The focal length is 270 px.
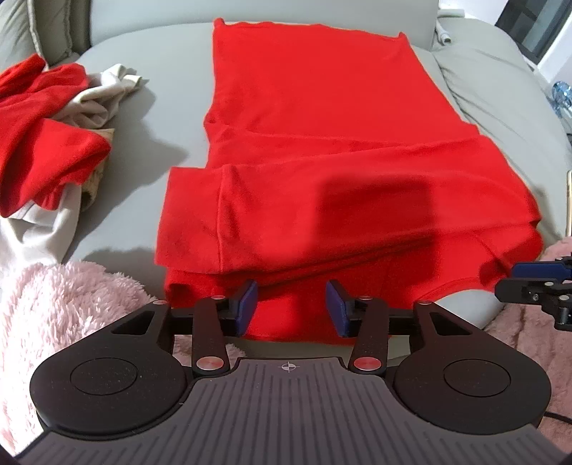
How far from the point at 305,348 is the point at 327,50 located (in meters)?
0.439

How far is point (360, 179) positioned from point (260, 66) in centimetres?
25.0

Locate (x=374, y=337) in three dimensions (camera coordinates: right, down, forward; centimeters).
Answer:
(2.5, 3.4, 7.3)

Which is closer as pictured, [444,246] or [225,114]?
[444,246]

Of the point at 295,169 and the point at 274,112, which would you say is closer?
the point at 295,169

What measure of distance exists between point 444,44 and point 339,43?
302mm

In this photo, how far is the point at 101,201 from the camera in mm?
189

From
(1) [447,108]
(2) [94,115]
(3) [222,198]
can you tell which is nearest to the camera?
(3) [222,198]

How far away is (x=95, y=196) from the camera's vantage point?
19.0cm

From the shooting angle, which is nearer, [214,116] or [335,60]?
[214,116]

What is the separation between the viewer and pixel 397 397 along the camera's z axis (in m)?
0.048

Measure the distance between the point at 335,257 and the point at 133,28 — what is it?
2.209ft

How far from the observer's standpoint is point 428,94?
0.358 metres

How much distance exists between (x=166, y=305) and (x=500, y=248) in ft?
0.911

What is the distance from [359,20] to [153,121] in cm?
51.1

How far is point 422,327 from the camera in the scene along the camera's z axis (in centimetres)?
7.5

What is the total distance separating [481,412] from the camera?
3.6cm

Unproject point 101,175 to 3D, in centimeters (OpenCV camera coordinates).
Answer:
(-17.8, -4.5, 19.8)

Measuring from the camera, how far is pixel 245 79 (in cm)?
31.3

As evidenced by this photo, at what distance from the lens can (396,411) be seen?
0.043 m

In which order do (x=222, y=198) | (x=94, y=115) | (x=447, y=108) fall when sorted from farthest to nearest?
1. (x=447, y=108)
2. (x=94, y=115)
3. (x=222, y=198)

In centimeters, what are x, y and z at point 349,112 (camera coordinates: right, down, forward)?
(6.9, -13.6, 29.9)

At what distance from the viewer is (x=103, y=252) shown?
167 millimetres
